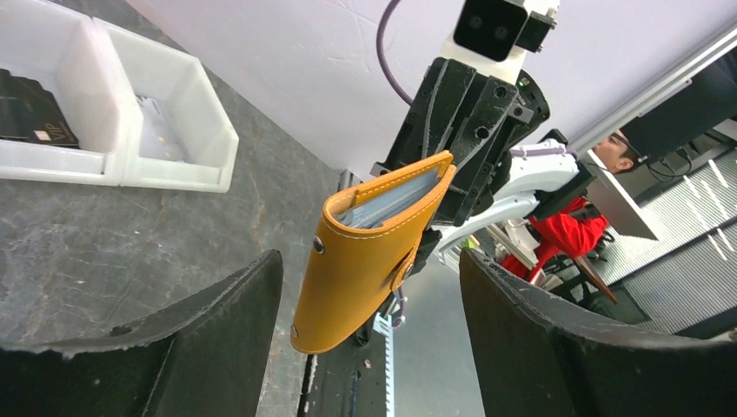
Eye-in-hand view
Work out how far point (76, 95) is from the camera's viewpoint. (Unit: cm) 37.7 centimetres
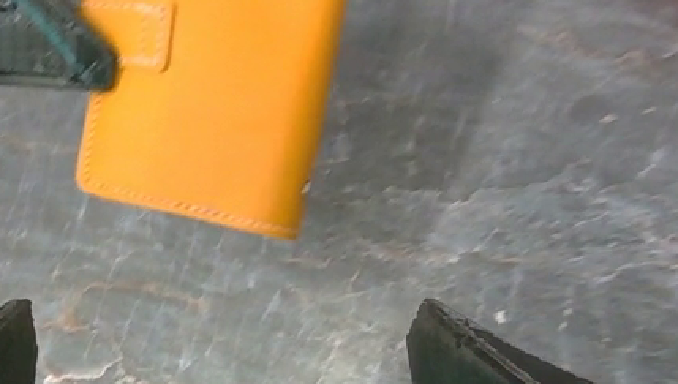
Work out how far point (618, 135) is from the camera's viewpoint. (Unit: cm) 24.3 centimetres
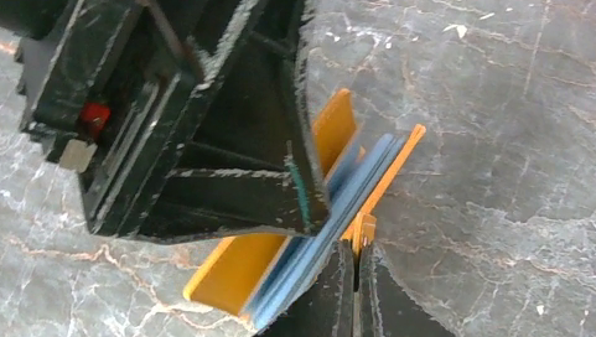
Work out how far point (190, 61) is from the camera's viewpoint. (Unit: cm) 12.8 centimetres
